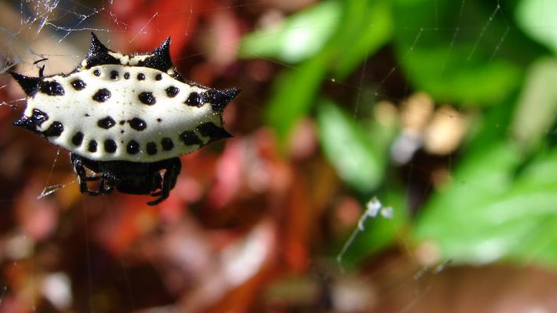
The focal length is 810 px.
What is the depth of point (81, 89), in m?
0.040
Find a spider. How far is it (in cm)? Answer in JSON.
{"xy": [124, 119], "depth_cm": 3.9}
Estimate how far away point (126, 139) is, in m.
0.039
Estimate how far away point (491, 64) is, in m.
0.061
